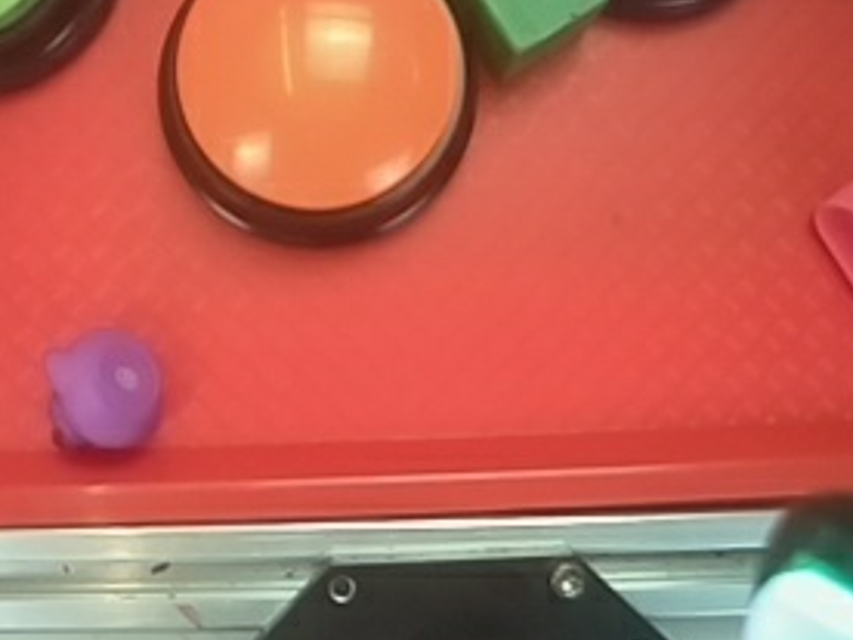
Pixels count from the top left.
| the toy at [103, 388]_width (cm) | 2.9 |
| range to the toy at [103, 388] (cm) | 26.5 |
